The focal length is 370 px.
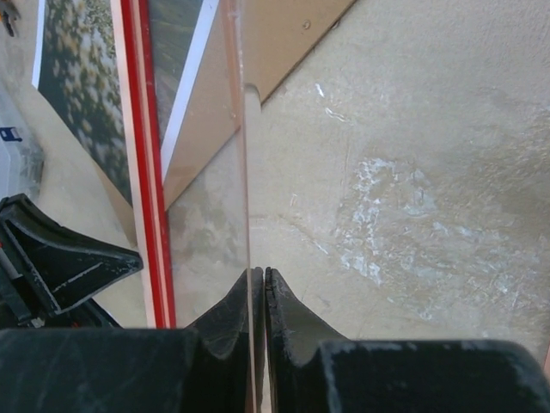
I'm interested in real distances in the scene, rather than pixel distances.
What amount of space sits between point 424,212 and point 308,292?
10.1 centimetres

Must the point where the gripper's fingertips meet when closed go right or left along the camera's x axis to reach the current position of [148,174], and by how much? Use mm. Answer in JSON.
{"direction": "left", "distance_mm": 109}

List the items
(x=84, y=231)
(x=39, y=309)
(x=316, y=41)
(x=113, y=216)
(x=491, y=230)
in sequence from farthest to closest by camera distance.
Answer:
(x=84, y=231) → (x=113, y=216) → (x=39, y=309) → (x=316, y=41) → (x=491, y=230)

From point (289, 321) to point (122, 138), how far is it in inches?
13.25

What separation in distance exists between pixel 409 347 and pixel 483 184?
0.562ft

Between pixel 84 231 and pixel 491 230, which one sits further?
pixel 84 231

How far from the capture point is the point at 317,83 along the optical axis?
22.4cm

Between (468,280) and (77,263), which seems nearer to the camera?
(468,280)

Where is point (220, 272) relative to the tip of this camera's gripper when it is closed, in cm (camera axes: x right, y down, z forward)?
(-4.1, 2.8, 17.2)

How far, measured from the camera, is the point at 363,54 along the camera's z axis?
203 millimetres

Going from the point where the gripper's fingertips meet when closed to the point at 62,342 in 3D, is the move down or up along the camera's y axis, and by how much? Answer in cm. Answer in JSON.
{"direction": "up", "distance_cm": 1.6}

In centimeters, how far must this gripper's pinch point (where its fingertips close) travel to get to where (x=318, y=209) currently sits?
10.3

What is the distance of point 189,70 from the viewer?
0.289m

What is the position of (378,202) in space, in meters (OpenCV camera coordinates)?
(0.059, -0.002, 0.215)

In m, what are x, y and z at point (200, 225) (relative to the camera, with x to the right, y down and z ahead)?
(-0.065, 0.017, 0.324)

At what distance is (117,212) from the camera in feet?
1.349

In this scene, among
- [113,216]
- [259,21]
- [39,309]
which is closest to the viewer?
[259,21]

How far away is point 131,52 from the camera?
11.92 inches

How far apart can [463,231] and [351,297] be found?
8.2cm

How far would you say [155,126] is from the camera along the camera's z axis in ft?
1.072

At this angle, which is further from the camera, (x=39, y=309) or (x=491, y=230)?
(x=39, y=309)

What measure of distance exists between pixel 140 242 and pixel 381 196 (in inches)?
9.38

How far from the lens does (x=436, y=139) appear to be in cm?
18.8

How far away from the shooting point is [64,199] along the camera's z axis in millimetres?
510

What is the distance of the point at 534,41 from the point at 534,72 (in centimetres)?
1.2

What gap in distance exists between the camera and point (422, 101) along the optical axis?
189 millimetres

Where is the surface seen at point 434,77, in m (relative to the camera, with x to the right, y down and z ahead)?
(0.078, -0.063, 0.183)
